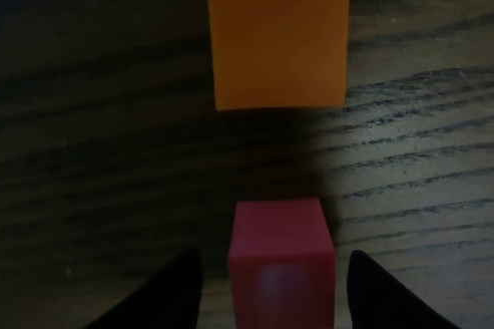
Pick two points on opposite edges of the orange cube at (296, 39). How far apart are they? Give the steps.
Actual size ≈ 2.5 cm
Opposite edges: (211, 39), (347, 39)
Size in pixels = 347 − 211 = 136 px
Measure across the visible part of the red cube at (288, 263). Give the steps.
Actual size ≈ 2.5 cm
Opposite edges: (229, 263), (335, 263)
Size in pixels = 335 − 229 = 106 px
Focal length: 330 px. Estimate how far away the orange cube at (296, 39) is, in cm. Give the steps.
Distance = focal length × actual size ÷ size in pixels = 330 × 2.5 ÷ 136 = 6.1 cm
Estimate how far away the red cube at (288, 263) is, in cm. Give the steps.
Distance = focal length × actual size ÷ size in pixels = 330 × 2.5 ÷ 106 = 7.8 cm
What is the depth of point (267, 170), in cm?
9.7
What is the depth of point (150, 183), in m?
0.097
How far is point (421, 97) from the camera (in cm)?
9.1
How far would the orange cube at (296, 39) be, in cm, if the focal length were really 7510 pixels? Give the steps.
Distance = focal length × actual size ÷ size in pixels = 7510 × 2.5 ÷ 136 = 138.1 cm
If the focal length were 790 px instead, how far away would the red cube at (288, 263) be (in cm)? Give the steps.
Distance = focal length × actual size ÷ size in pixels = 790 × 2.5 ÷ 106 = 18.6 cm
